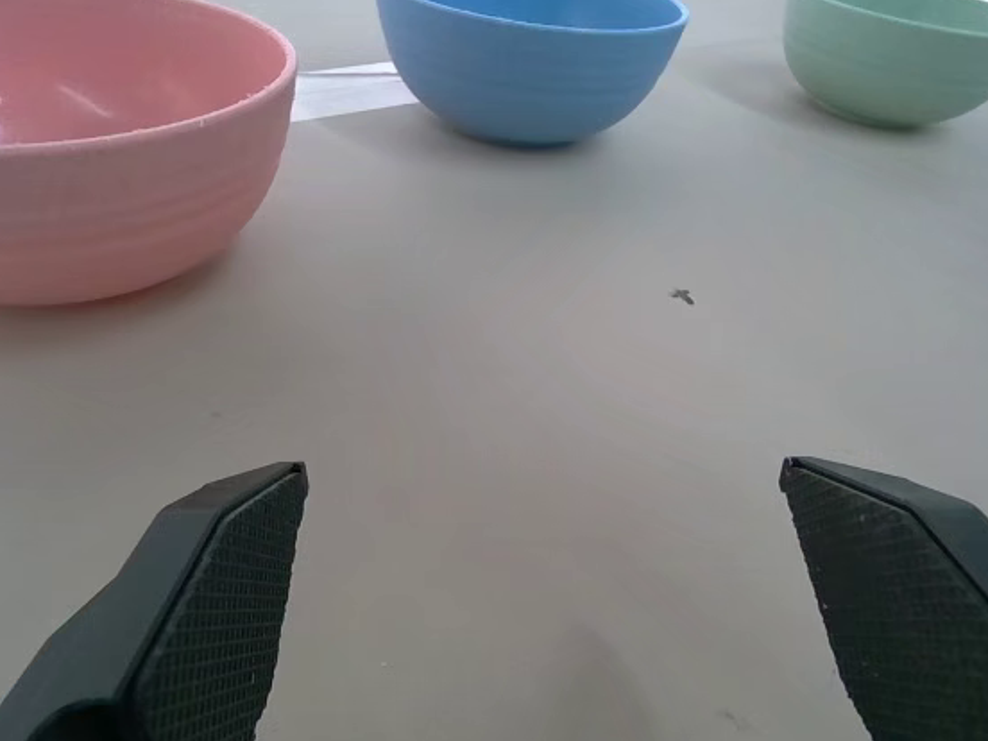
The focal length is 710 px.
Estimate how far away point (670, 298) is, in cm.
23.9
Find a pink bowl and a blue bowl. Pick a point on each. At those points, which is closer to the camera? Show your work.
Pink bowl: at (117, 187), depth ≈ 15.6 cm
Blue bowl: at (539, 68), depth ≈ 26.3 cm
Depths: 15.6 < 26.3
Answer: pink bowl
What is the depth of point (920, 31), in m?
0.331
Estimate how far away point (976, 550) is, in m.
0.069
